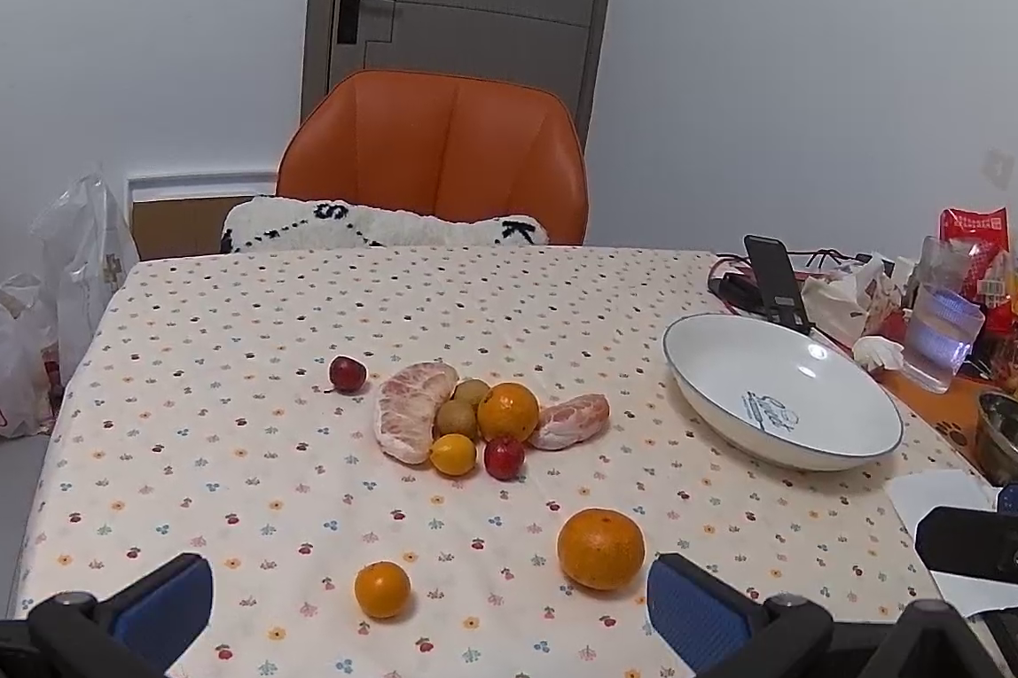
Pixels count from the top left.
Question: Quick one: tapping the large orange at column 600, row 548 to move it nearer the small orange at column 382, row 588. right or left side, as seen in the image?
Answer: right

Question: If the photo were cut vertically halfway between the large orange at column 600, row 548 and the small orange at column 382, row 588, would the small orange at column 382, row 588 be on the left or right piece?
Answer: left

